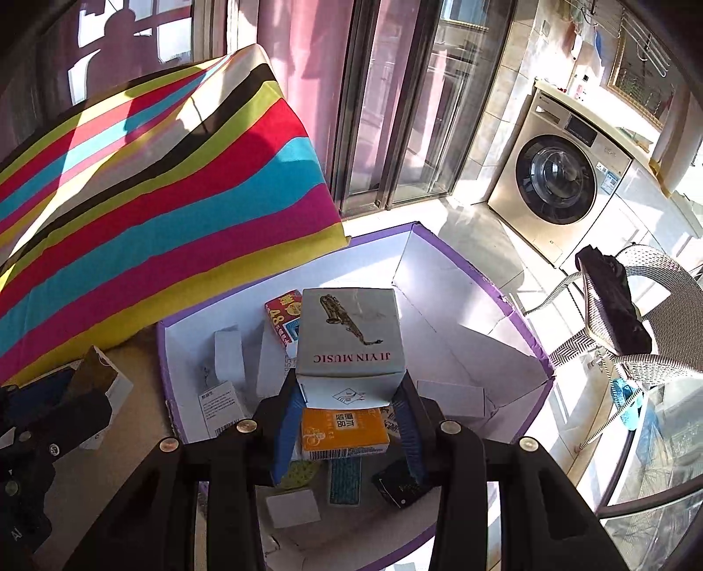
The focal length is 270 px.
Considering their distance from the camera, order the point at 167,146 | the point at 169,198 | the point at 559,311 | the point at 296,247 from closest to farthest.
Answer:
the point at 296,247 < the point at 169,198 < the point at 167,146 < the point at 559,311

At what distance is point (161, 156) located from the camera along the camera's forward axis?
0.271 metres

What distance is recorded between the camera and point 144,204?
22.1 centimetres

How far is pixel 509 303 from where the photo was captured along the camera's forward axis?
0.806 ft

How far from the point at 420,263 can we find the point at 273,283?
0.179 meters

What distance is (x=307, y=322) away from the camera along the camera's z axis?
10.4cm

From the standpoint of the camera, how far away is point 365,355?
0.096 m

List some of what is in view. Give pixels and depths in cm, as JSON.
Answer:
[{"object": "grey JEYIN MUSIC carton", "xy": [349, 336], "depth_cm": 10.1}, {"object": "orange pack", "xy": [343, 433], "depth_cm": 21.1}, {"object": "purple-edged box", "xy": [505, 303], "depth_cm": 24.7}]

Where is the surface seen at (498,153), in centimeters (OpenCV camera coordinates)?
(81.9, -81.2, 111.8)

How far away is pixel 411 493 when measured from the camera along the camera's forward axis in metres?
0.197

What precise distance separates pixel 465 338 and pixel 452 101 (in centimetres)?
120.8

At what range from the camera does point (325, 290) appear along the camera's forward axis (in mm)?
113

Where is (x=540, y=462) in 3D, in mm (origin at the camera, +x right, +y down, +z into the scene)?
(55, 45, 52)

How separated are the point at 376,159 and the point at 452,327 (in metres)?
0.993

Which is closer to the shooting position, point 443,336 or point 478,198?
point 443,336

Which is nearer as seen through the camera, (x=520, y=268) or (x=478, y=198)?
(x=520, y=268)

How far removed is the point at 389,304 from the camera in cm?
10.9

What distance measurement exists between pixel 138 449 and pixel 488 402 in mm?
361
